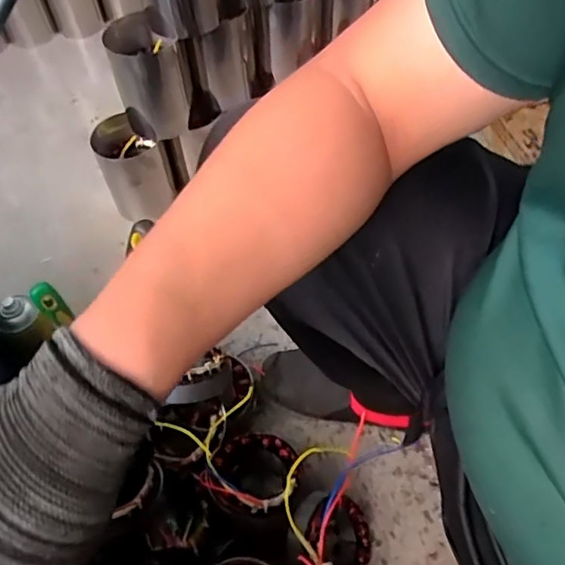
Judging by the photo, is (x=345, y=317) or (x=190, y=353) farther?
(x=345, y=317)

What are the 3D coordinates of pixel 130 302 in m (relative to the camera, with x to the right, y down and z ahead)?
(-0.076, 0.009, 0.283)

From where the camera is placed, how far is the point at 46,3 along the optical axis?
1253mm

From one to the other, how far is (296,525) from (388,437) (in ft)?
0.715

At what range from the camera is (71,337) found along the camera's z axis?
0.277 meters

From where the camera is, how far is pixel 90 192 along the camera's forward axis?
45.09 inches

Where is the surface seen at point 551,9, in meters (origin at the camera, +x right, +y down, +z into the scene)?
(0.130, -0.132, 0.274)

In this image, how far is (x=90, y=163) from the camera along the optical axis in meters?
1.194

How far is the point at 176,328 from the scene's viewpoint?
0.953 ft

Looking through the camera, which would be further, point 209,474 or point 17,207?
point 17,207

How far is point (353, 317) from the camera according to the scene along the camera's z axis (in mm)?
481

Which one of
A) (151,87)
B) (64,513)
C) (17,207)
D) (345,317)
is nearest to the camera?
(64,513)

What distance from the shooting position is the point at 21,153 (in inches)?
44.90

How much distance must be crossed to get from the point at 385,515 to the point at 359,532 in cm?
5.8

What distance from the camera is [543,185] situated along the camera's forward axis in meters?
0.292

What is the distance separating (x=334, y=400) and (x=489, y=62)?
0.545m

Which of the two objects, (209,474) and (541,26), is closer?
(541,26)

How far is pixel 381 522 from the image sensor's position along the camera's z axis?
2.470 ft

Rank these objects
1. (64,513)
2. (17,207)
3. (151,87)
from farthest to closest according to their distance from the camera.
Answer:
(17,207), (151,87), (64,513)

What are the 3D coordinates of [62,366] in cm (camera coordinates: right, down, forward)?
(-10.3, 3.9, 26.7)

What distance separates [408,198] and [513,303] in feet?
0.427

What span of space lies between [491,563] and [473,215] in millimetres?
236

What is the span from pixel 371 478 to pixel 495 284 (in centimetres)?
50.3
